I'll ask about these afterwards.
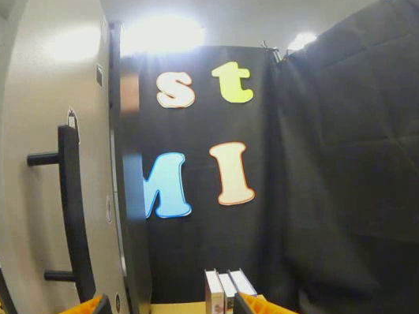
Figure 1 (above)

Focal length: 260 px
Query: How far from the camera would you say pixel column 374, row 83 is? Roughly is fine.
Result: About 754 mm
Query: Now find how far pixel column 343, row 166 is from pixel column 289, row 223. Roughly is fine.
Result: About 396 mm
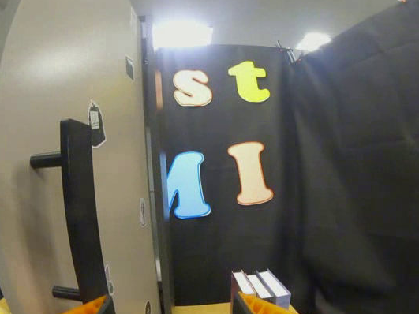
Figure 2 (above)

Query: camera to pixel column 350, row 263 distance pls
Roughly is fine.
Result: About 825 mm
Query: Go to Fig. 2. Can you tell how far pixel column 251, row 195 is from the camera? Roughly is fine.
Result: About 1105 mm
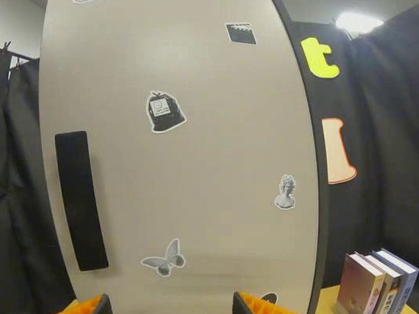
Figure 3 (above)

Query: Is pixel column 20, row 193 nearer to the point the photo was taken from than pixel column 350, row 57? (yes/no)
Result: Yes
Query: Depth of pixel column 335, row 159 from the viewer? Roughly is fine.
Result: About 1006 mm
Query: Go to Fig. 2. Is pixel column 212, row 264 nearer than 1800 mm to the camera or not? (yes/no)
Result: Yes
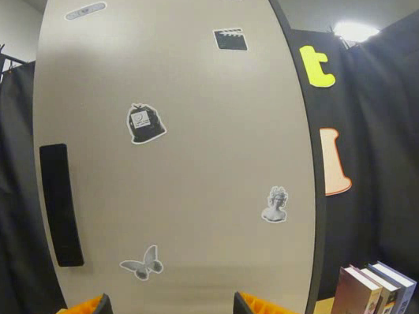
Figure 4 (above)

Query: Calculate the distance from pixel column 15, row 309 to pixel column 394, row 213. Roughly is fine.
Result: About 1616 mm
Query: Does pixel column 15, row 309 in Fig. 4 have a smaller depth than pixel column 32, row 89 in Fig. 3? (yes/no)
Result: Yes
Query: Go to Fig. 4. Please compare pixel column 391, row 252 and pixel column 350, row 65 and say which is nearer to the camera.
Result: Pixel column 391, row 252
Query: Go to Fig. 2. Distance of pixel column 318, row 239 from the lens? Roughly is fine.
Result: About 1003 mm
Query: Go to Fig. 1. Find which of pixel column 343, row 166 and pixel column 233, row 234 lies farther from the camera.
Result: Pixel column 233, row 234
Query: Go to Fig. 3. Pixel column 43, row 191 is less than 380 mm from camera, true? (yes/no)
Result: No
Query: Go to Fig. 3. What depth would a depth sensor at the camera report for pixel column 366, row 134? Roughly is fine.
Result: About 1043 mm
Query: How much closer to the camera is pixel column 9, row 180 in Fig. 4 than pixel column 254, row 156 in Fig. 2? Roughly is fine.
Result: 355 mm
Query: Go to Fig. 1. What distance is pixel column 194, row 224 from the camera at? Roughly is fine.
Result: About 1061 mm
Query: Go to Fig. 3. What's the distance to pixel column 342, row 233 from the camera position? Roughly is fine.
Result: About 954 mm
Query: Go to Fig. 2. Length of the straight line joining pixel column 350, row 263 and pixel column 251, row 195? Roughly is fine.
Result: About 545 mm
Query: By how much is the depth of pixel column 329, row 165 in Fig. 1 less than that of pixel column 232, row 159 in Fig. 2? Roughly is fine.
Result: 169 mm
